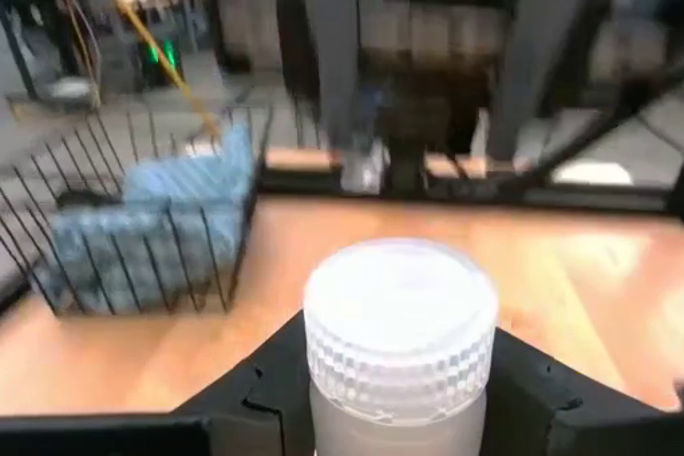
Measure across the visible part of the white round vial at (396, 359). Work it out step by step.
True size ≈ 3.0 cm
Edges: (307, 359), (490, 359)
Apparent size = 490 - 307 = 183 px
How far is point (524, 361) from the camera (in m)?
0.07
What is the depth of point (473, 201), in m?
0.57
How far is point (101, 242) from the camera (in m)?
0.35
